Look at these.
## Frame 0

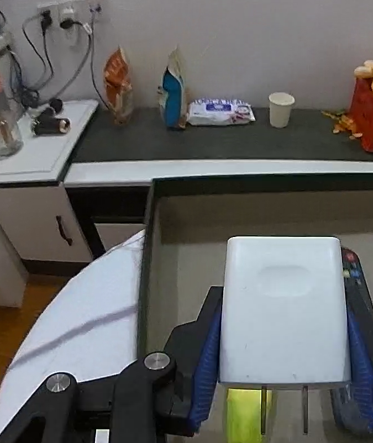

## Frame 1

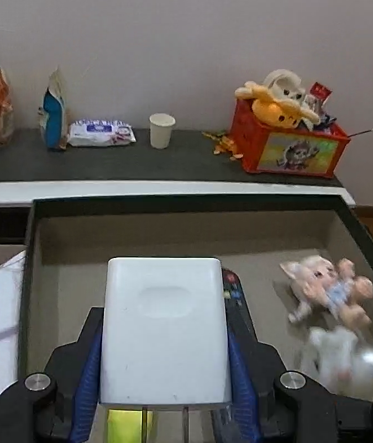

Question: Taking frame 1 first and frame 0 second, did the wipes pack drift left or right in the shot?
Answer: right

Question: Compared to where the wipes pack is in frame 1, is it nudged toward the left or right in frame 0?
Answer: right

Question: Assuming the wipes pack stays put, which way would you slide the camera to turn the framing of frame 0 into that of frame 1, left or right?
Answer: right

